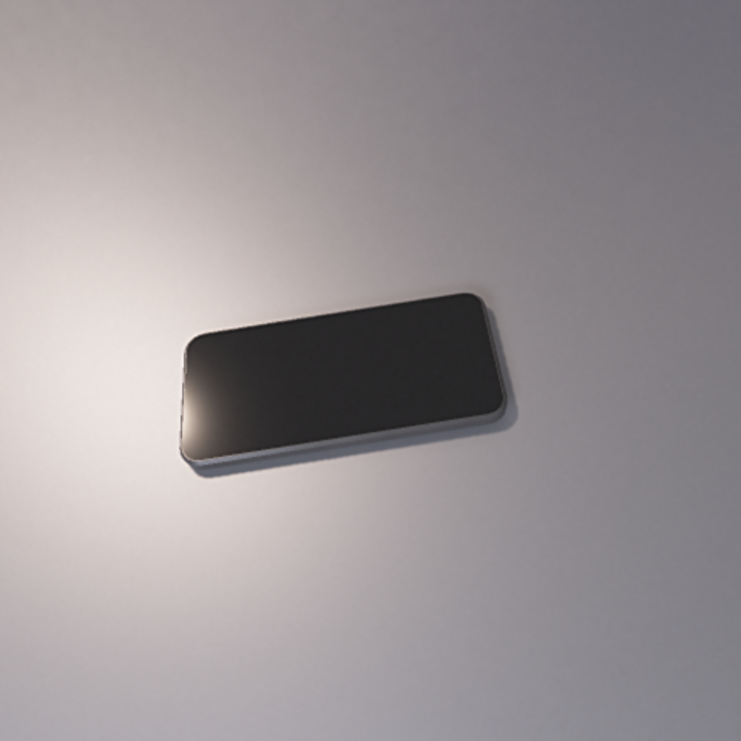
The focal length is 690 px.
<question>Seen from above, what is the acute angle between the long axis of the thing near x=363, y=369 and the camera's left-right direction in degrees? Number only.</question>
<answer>6</answer>
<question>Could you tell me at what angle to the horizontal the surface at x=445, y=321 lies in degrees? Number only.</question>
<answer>0</answer>
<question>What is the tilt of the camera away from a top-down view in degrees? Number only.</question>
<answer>32</answer>
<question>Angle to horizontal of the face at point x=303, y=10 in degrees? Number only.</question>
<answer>0</answer>
